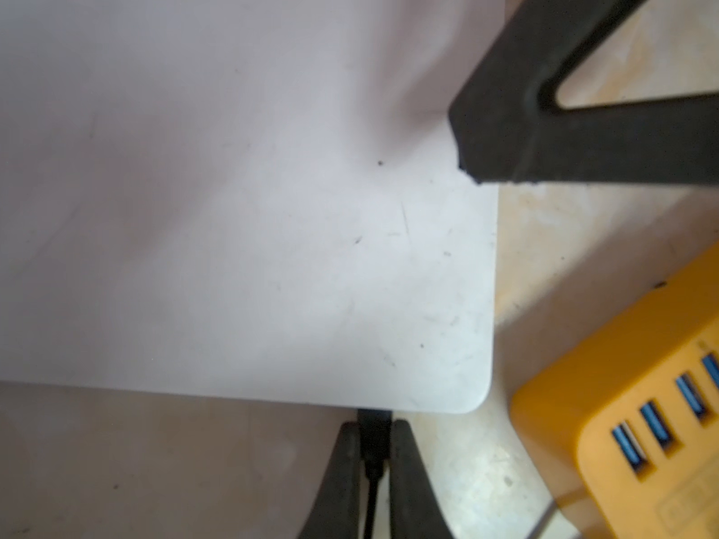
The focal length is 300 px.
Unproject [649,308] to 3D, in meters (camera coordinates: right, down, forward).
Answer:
(0.098, 0.012, 0.098)

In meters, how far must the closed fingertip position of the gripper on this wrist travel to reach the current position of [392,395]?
0.018

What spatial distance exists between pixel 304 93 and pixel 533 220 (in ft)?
0.293

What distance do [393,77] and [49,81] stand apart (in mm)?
103

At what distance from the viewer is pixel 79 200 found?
90 millimetres

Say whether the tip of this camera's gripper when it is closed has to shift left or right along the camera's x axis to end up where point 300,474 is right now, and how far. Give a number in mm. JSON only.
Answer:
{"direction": "left", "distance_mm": 22}

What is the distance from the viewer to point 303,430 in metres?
0.099

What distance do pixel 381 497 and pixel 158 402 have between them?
7.6cm

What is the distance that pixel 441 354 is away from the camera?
0.090 metres

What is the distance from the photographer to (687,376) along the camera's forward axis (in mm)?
77

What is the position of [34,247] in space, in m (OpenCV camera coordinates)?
(-0.091, -0.006, 0.088)

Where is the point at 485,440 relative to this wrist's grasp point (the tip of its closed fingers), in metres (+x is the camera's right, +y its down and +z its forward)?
(0.038, 0.004, 0.005)

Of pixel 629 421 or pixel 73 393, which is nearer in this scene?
pixel 629 421

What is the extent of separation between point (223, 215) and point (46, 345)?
0.057 metres

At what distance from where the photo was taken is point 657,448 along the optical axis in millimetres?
73

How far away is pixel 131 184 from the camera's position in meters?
0.091

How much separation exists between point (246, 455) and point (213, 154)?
8.8cm

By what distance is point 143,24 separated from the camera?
9.5cm

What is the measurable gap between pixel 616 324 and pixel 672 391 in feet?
0.099

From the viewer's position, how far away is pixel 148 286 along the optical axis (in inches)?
3.48

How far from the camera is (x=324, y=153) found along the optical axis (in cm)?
9.3

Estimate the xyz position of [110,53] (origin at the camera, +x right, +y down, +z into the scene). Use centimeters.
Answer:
(-7.5, -6.1, 9.4)

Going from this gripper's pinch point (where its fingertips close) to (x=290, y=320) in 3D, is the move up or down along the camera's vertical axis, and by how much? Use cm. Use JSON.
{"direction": "up", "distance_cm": 3.6}
